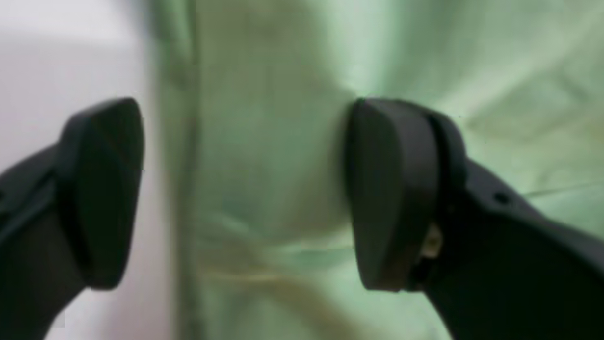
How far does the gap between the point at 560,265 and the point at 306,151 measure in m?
0.071

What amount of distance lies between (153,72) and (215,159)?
0.032 meters

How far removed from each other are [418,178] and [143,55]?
90 mm

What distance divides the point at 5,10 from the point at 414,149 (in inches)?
4.54

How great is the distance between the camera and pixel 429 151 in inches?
3.33

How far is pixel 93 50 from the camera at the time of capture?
0.408 ft

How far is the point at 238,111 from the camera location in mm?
123

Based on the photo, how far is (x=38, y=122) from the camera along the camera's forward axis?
0.408ft

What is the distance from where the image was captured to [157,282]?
0.144m

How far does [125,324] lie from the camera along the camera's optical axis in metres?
0.145

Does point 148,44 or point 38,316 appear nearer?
point 38,316

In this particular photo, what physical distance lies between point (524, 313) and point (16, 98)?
134 mm

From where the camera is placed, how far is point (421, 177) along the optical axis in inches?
3.26

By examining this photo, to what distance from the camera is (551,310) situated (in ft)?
0.226

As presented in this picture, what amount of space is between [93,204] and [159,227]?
58mm

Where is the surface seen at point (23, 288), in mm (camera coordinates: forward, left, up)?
(70, 46, -20)

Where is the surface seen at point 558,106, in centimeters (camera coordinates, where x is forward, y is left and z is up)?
(15.0, -8.1, 2.1)

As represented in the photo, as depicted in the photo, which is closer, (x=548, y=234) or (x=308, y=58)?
(x=548, y=234)

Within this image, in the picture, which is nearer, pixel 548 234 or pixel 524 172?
pixel 548 234

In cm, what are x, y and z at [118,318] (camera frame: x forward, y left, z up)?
(14.4, 6.1, -4.9)

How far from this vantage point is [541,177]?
15.8 cm
